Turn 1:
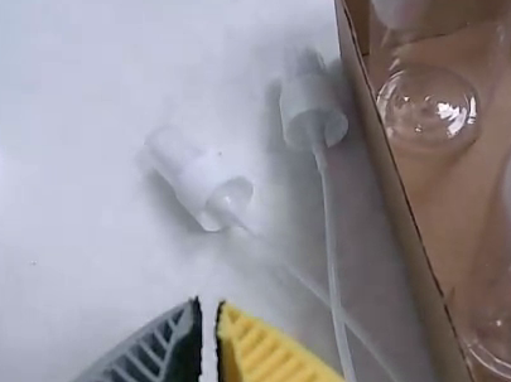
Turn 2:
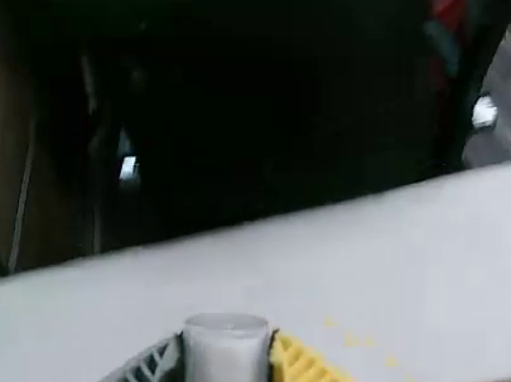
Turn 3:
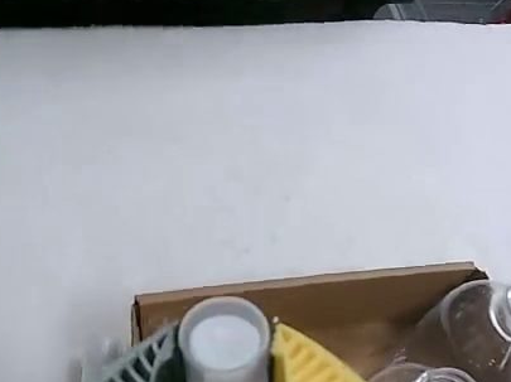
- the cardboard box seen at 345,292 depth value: 257 millimeters.
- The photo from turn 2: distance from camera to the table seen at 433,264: 439 millimeters.
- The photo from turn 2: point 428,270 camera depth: 436 millimeters.
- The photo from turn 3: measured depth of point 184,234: 314 millimeters.
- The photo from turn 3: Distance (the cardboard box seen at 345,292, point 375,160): 132 millimeters.
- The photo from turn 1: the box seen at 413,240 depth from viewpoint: 152 millimeters.
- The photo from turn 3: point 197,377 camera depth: 120 millimeters.
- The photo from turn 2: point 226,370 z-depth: 117 millimeters.
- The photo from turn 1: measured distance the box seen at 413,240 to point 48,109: 175 millimeters.
